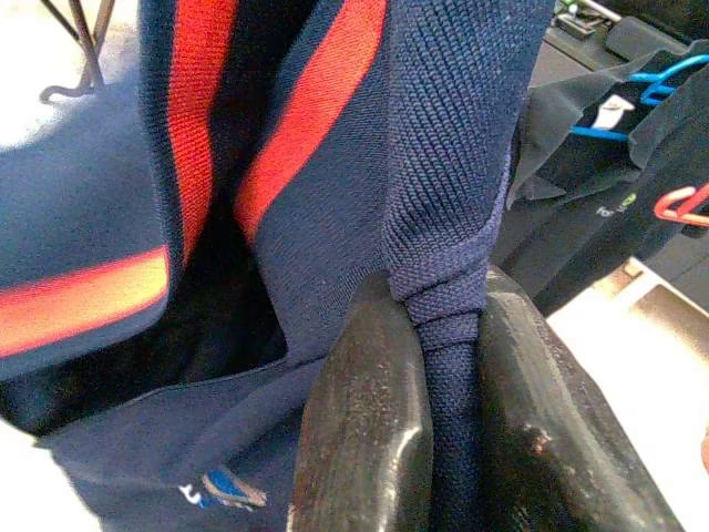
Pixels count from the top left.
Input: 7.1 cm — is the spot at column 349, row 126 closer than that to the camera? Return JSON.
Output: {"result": false}
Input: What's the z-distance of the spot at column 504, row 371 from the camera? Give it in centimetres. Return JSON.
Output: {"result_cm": 6.2}
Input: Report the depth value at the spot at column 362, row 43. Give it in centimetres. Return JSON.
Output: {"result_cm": 9.7}
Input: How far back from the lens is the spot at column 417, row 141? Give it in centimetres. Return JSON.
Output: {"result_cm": 6.8}
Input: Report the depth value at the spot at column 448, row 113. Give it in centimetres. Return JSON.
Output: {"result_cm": 6.6}
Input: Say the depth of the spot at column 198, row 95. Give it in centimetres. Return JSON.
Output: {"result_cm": 9.7}
